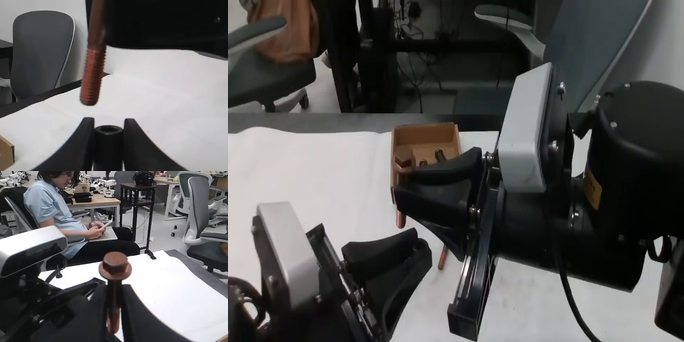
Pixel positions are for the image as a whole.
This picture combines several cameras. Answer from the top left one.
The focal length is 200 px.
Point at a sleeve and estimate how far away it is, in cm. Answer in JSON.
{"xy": [108, 149], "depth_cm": 10.5}
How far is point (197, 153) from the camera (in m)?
0.461
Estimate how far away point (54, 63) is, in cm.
99.0
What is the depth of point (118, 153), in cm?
10.8
